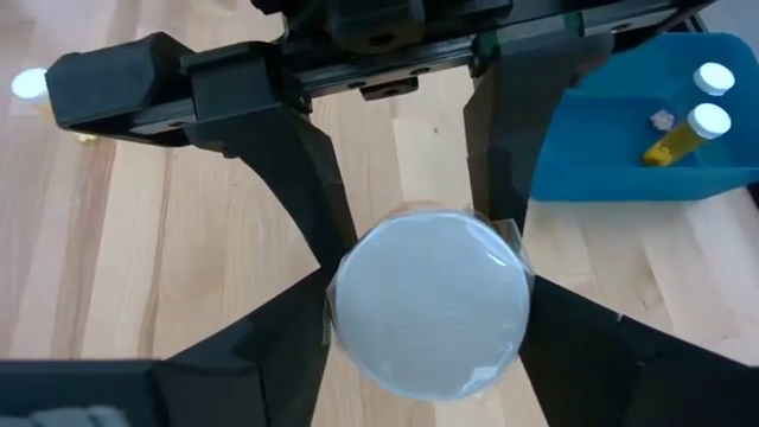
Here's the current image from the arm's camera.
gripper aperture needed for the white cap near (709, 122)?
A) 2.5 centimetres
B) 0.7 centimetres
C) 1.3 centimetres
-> A
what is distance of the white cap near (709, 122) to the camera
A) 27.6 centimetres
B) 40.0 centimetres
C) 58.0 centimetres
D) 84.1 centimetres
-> A
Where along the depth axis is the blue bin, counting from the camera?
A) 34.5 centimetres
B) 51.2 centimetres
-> A
